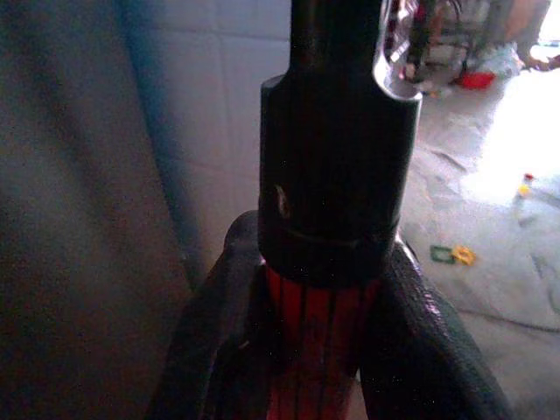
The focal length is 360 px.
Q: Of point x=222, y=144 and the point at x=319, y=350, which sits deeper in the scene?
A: point x=222, y=144
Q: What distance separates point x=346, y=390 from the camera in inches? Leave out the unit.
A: 3.1
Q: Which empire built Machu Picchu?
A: The Inca Empire
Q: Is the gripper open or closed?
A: It appears to be closed around the object with the red, striped part.
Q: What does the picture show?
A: A dark, cylindrical tool-like object with a red, striped lower part is held between two dark gripper fingers, with a tiled wall and a grey floor with small colourful items behind it.
